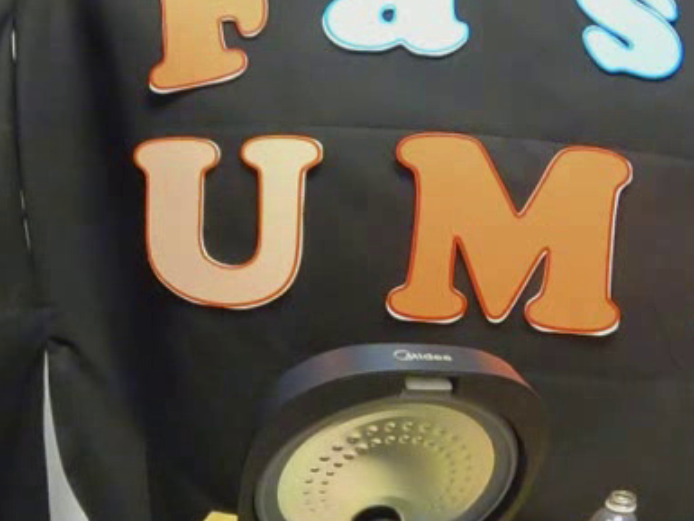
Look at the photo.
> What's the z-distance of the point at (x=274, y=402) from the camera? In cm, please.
about 33.3 cm
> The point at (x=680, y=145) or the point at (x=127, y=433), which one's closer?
the point at (x=680, y=145)
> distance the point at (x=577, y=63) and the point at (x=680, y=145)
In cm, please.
about 21.1 cm
